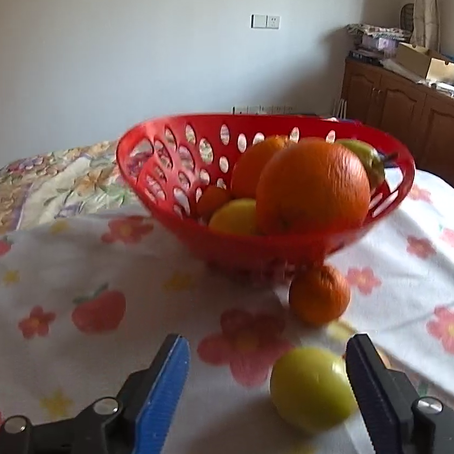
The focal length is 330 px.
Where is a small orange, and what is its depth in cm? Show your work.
Pixel: (319, 295)
Endpoints: (296, 316), (340, 272)
Size in pixels = √((340 - 296)² + (316 - 272)²) = 62 px
Physical size ≈ 4.5 cm
Depth = focal length · physical size / size in pixels = 330 · 4.5 / 62 = 24.0 cm
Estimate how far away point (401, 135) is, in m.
1.664
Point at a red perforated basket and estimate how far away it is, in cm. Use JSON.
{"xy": [165, 168], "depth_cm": 30.0}
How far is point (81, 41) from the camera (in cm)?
131.1
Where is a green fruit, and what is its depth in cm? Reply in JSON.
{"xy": [313, 397], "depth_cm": 16.2}
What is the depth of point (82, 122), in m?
1.623
